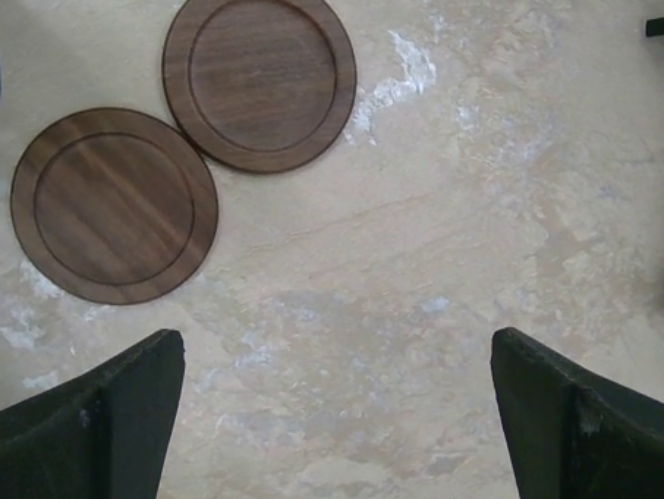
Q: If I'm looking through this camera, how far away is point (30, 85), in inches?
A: 10.1 in
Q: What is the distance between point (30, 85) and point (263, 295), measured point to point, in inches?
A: 5.5 in
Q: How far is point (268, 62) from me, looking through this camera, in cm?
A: 27.1 cm
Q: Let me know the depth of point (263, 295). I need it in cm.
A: 29.2 cm
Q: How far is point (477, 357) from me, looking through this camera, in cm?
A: 32.4 cm
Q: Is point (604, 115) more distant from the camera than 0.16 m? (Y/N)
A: Y
